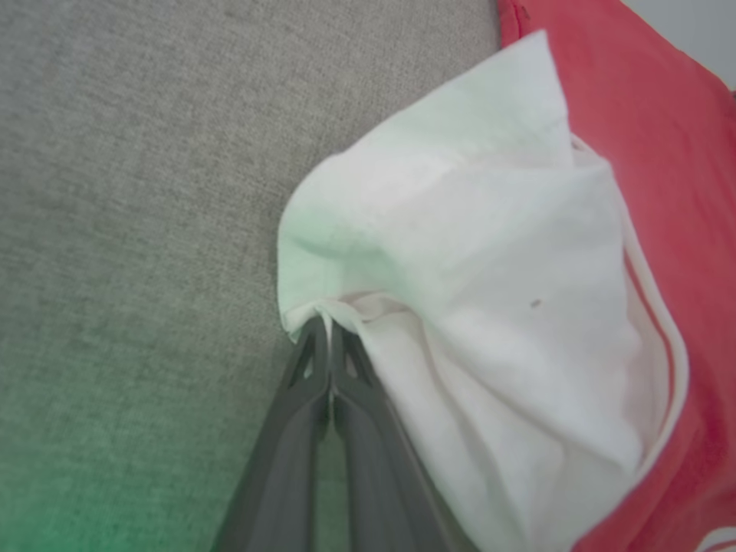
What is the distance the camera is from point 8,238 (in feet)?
0.22

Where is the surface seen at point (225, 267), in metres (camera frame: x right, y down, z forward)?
(-0.034, -0.002, 0.087)

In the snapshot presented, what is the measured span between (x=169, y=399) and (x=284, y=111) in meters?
0.08

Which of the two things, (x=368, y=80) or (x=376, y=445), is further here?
(x=368, y=80)

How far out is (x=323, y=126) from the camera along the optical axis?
10.8cm

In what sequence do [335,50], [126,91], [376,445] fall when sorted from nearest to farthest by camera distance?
[376,445] < [126,91] < [335,50]

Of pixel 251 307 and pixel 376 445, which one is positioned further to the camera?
pixel 251 307

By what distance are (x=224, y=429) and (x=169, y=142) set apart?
6.8 centimetres

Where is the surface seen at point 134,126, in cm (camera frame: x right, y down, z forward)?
(-5.4, -3.5, 8.4)

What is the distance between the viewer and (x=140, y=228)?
80mm

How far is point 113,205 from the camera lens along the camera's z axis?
0.08m

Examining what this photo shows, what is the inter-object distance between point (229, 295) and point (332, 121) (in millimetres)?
59

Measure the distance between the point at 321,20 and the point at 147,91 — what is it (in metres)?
0.06

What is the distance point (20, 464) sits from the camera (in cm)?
6.2

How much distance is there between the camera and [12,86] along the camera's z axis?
2.90 inches

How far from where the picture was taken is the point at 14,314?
0.07 metres

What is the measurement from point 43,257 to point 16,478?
4.3 centimetres

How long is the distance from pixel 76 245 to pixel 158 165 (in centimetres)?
2.6

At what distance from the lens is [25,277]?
6.8 centimetres

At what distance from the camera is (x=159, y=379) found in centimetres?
7.6

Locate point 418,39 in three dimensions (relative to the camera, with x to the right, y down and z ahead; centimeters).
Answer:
(1.8, -8.4, 13.8)

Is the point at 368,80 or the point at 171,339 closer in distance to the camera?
the point at 171,339

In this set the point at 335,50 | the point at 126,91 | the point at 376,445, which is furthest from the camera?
the point at 335,50
